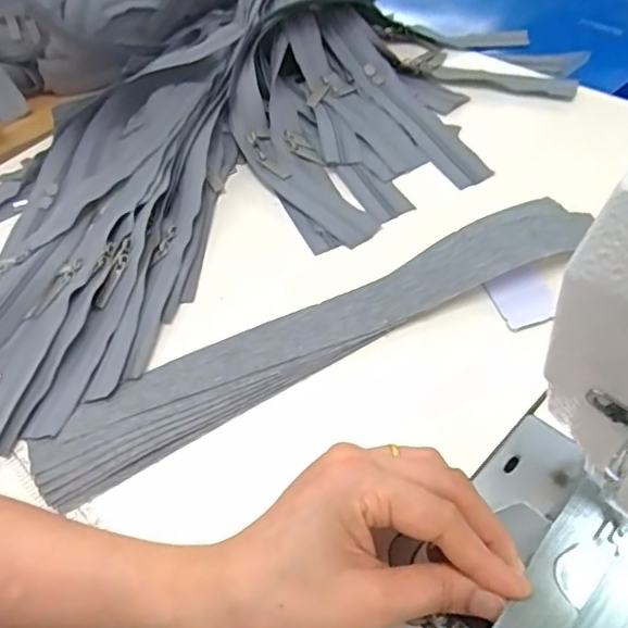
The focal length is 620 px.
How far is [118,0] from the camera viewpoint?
62.1cm

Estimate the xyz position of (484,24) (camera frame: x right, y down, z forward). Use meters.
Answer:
(0.213, -0.363, 0.774)

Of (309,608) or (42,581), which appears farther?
(42,581)

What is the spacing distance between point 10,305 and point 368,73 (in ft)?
1.167

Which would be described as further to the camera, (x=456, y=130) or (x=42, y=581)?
(x=456, y=130)

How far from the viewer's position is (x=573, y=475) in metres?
0.310

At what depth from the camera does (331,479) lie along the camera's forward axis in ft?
0.810

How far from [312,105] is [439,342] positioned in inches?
9.98

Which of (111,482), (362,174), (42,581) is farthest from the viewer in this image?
(362,174)

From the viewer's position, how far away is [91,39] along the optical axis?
2.029 ft

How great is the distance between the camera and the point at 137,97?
21.78 inches

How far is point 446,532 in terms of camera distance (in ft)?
0.807

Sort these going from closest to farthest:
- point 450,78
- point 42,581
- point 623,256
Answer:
1. point 623,256
2. point 42,581
3. point 450,78

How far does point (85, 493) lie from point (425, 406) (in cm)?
21.7

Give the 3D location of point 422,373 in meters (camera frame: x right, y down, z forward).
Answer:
(0.071, 0.039, 0.403)

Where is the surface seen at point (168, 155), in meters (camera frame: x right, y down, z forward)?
(-0.118, -0.129, 0.502)

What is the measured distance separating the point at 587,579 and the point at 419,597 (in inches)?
3.17

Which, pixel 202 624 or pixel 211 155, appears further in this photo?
pixel 211 155

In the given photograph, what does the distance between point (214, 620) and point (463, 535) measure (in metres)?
0.104

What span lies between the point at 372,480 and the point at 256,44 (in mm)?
435

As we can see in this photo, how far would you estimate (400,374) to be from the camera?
39.9 cm

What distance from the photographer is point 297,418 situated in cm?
38.2

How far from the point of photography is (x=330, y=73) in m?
0.563
